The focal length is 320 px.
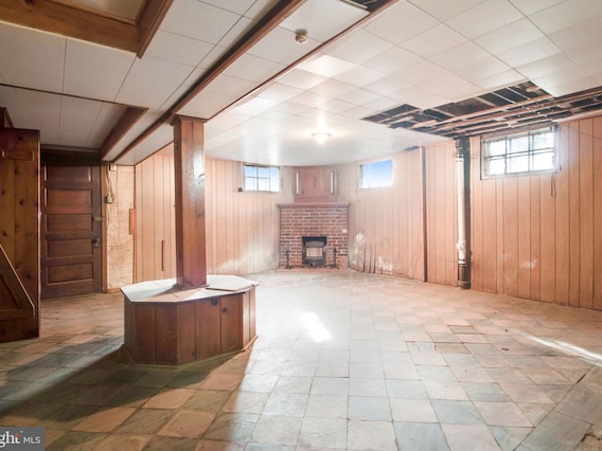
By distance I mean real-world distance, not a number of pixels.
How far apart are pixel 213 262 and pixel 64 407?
4777mm

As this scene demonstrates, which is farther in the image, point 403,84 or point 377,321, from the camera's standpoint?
point 377,321

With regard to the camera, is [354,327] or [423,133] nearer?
[354,327]

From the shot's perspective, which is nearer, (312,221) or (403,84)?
(403,84)

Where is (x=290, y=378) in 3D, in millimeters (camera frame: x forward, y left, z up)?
(2478, 74, -1171)

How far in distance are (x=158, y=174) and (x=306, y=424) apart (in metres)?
5.52

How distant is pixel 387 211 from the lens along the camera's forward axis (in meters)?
6.71

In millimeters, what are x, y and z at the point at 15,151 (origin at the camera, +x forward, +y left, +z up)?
(3366, 2887, 747)

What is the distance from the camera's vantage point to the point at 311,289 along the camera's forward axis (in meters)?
5.59

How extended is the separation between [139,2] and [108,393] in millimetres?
2551

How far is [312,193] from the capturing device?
7.95 meters

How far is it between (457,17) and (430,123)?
8.16 ft

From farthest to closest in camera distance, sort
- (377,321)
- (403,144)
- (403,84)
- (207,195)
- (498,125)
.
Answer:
(207,195), (403,144), (498,125), (377,321), (403,84)

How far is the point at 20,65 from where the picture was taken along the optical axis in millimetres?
2287

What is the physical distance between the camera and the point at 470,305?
4.36 meters

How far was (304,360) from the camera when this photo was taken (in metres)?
2.80

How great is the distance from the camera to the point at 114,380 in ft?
8.27

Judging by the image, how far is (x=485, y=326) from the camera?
3525 mm

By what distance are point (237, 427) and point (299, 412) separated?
0.38 m

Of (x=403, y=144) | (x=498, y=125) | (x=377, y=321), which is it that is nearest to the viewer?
(x=377, y=321)

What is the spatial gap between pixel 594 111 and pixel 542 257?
193 cm

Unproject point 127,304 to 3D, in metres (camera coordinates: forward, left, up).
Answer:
(2.98, 1.57, -0.72)

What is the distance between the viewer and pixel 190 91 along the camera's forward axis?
2.75 m
